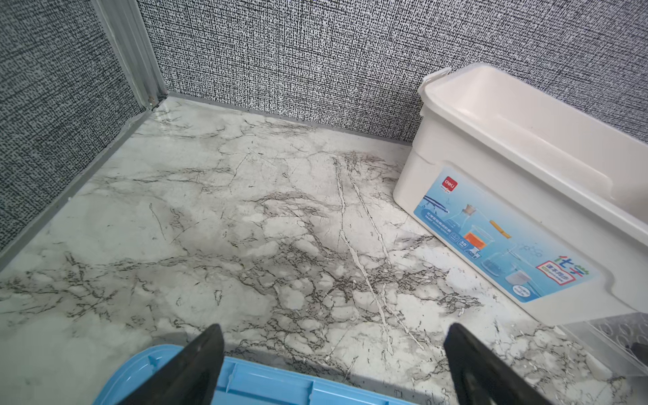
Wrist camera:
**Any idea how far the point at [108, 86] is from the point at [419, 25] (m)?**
0.549

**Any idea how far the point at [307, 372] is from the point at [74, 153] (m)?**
0.459

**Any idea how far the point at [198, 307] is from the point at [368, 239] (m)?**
0.224

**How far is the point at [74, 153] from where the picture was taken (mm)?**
351

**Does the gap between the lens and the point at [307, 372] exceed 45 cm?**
No.

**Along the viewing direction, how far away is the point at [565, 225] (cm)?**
22.5

